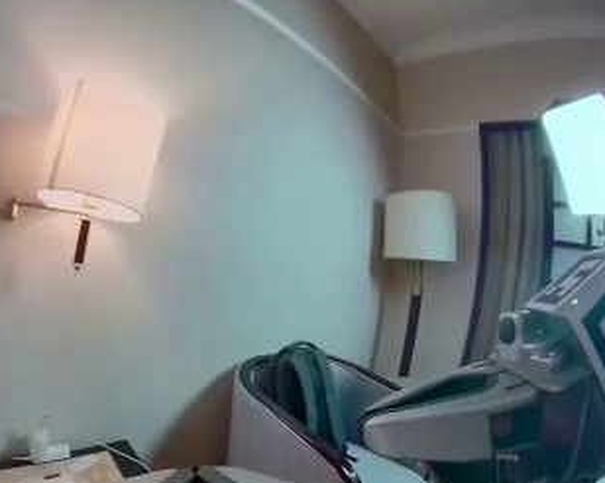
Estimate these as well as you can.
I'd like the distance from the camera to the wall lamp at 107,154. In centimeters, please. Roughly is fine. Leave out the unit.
51

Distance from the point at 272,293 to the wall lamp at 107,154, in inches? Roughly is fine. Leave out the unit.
34

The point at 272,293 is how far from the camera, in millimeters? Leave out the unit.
1219

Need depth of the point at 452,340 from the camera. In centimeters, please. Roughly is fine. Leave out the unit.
199

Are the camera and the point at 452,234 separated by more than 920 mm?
Yes.

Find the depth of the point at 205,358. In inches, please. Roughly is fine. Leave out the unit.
37

